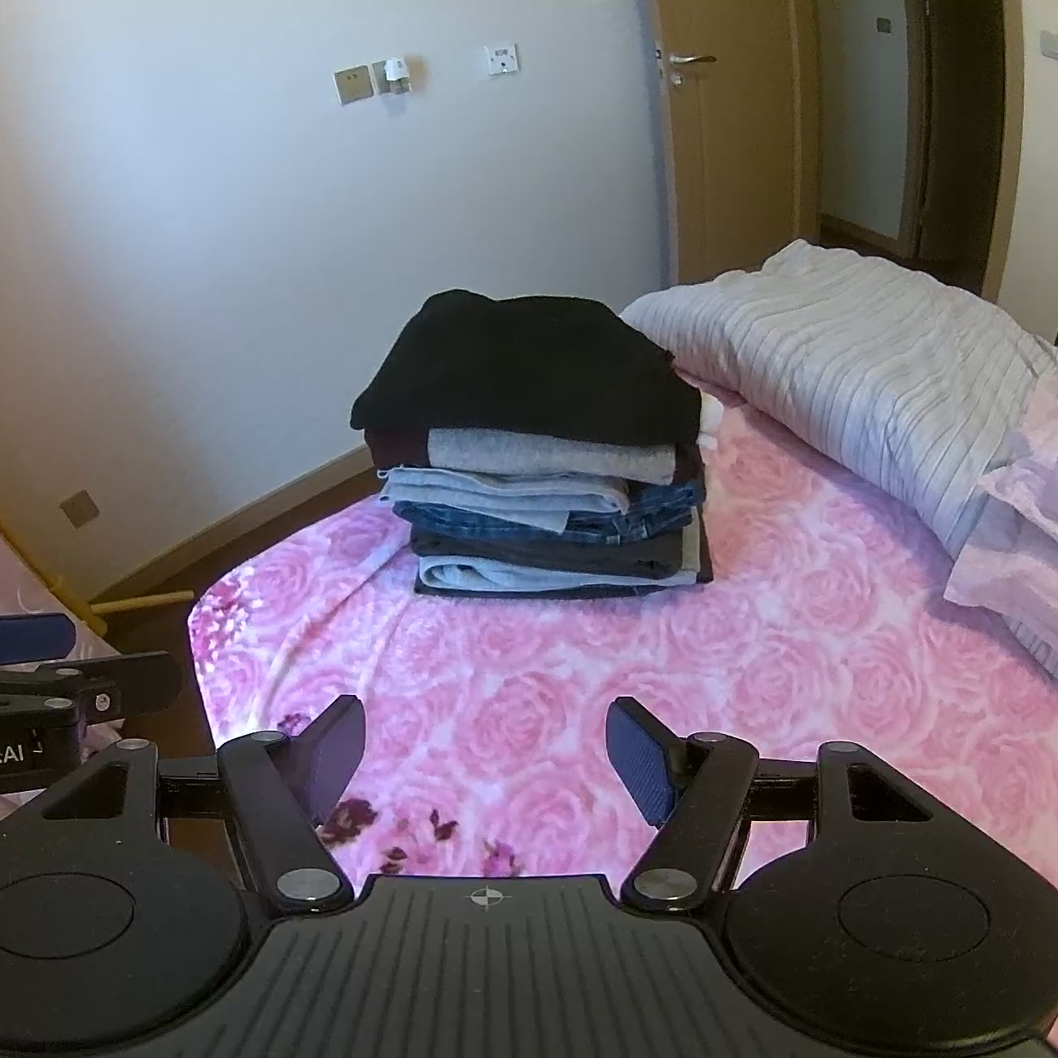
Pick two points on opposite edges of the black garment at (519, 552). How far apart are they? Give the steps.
Actual span ≈ 24.9 cm
Endpoints: (413, 551), (681, 554)
Span in the image = √((681 − 413)² + (554 − 551)²) = 268 px
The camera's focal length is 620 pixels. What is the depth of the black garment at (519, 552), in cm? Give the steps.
Distance from the camera = focal length × actual span / span in the image = 620 × 24.9 / 268 = 57.6 cm
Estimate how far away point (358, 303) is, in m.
1.481
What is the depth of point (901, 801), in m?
0.071
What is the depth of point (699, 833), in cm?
7.0
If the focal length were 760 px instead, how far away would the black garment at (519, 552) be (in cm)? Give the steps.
Distance from the camera = focal length × actual span / span in the image = 760 × 24.9 / 268 = 70.6 cm
